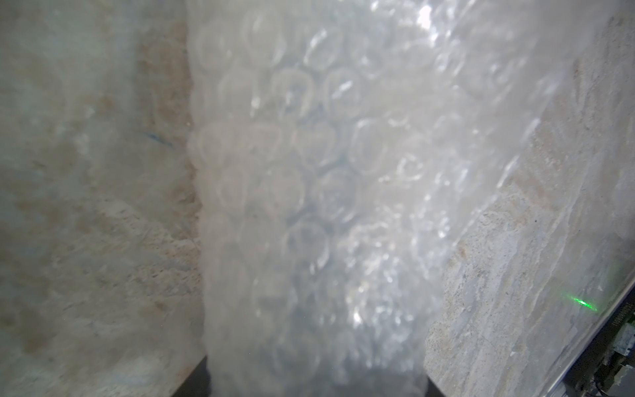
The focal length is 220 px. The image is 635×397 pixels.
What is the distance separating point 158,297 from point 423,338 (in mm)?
162

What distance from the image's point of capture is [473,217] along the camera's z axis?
152 millimetres

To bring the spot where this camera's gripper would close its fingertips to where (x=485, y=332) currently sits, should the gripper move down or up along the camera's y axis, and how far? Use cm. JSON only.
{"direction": "down", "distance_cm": 4.9}

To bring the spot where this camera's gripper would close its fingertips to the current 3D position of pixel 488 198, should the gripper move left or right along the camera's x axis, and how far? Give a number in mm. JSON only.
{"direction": "right", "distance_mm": 128}

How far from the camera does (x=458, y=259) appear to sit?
150mm

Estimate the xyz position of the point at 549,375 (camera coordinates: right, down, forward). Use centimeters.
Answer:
(26.8, 18.0, 24.7)

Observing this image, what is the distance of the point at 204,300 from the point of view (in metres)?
0.093

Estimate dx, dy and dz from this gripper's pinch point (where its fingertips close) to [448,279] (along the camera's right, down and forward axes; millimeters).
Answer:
(93, -2, 55)

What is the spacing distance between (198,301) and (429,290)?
136mm

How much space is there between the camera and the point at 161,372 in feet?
0.309

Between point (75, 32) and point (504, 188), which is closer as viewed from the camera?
point (75, 32)

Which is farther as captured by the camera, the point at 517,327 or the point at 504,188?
the point at 517,327

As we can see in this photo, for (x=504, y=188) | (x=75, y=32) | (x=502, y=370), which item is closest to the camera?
(x=75, y=32)

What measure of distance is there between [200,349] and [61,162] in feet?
0.272

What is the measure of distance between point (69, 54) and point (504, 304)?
0.284 metres

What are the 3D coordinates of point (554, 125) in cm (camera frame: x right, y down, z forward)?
(16.9, -5.1, 15.4)

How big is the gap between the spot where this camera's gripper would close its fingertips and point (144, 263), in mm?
70

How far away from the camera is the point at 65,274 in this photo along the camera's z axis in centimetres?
7.6

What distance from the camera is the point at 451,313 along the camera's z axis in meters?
0.160

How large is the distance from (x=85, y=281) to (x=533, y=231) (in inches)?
10.66

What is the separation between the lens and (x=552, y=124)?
15.2cm

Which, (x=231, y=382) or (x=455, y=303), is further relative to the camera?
(x=455, y=303)

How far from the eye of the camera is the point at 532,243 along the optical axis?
177 mm

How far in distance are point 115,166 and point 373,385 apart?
0.103 meters

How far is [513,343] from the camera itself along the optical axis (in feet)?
0.660

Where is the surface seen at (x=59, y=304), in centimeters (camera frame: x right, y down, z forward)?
(-8.8, 3.3, 7.7)

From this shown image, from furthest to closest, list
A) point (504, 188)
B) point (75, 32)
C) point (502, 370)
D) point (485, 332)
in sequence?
point (502, 370), point (485, 332), point (504, 188), point (75, 32)
